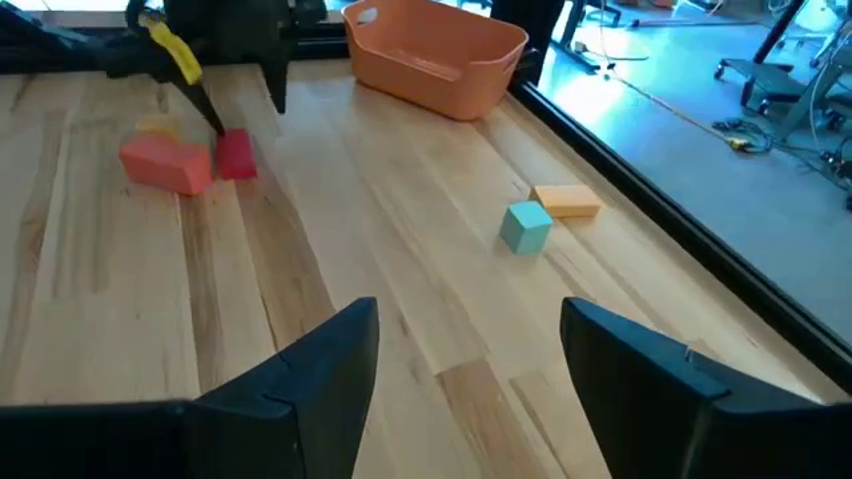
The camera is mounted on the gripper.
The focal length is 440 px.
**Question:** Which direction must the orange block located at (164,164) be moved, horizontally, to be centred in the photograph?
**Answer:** right

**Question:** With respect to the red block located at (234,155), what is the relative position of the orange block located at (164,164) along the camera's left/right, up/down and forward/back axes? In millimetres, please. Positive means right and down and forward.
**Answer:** [-36, +16, -43]

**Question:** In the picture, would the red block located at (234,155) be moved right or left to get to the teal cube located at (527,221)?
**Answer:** right

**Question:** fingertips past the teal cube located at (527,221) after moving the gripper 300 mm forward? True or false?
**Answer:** True

